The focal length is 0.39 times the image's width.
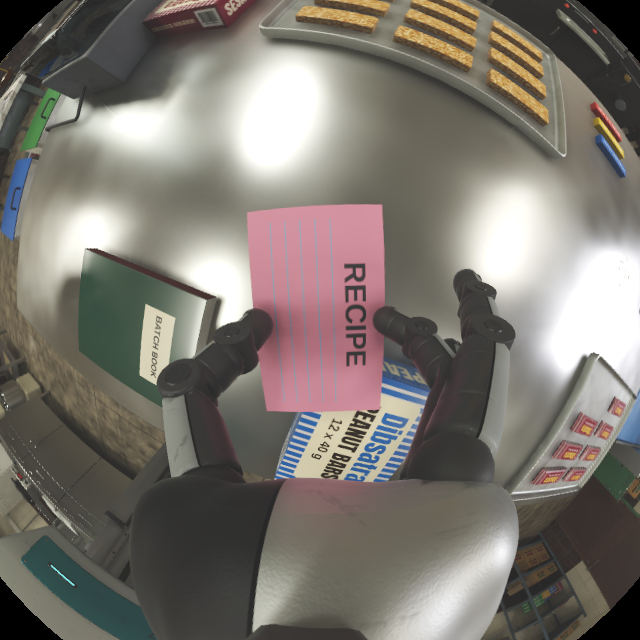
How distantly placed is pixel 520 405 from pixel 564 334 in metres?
0.118

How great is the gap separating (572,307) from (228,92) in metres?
0.511

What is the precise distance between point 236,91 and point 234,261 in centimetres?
20.3

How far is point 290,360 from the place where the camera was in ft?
0.486

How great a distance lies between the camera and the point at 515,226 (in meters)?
0.200

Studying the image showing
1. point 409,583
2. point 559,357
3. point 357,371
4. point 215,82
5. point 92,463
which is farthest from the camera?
point 92,463

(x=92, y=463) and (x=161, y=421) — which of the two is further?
(x=92, y=463)

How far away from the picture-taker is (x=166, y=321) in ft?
0.714

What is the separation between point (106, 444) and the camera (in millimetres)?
1458

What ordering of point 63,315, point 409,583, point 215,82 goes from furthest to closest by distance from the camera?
point 63,315, point 215,82, point 409,583

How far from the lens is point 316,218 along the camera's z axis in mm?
128

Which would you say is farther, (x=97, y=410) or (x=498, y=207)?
(x=97, y=410)

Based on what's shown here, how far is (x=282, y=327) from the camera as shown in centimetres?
14.3

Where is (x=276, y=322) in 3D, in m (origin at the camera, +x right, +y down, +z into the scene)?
(-0.025, 0.001, 0.143)

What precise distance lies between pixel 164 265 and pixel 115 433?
2172 mm

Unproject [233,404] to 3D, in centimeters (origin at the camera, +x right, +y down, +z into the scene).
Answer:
(-9.8, 9.6, 25.9)

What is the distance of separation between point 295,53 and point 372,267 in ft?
0.945

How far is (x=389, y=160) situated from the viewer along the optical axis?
196mm

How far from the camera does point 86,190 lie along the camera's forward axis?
20.7 centimetres

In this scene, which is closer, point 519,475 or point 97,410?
point 519,475

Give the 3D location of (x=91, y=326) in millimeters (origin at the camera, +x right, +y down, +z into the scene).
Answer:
(-299, 9, 226)

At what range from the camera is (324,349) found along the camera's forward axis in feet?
0.477

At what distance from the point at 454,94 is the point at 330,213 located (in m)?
0.253
